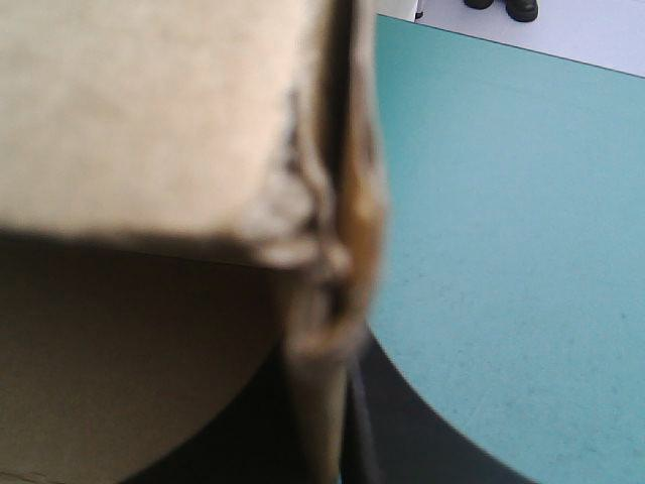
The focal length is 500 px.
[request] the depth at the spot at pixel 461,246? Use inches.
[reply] 11.8 inches
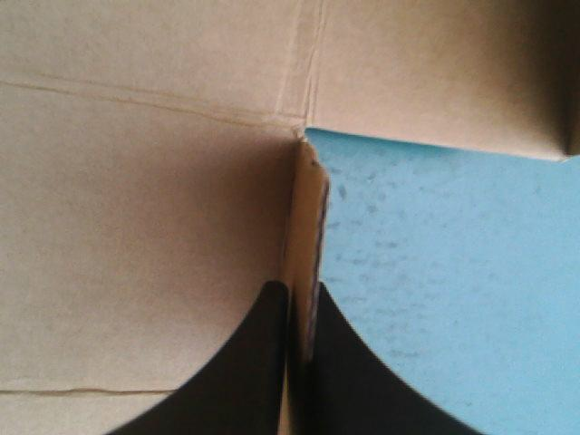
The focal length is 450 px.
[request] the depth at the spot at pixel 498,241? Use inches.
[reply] 8.4 inches
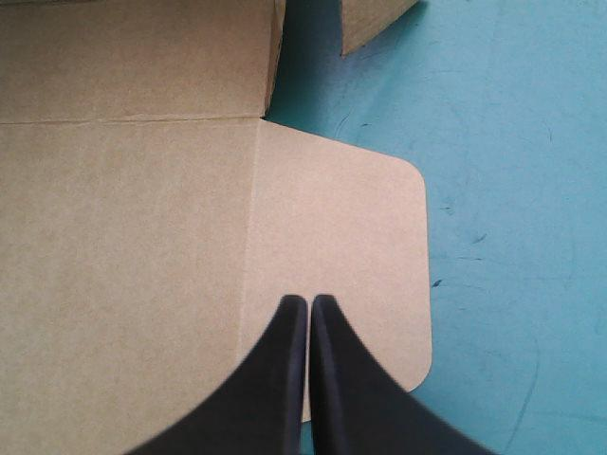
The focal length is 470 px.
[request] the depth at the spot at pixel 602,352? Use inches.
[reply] 8.9 inches
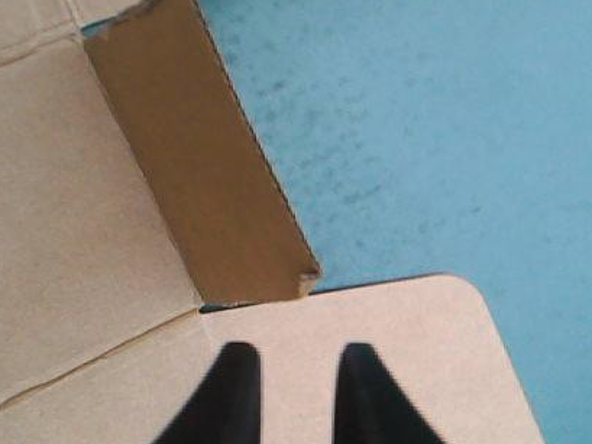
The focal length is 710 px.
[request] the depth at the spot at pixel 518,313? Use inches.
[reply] 11.2 inches
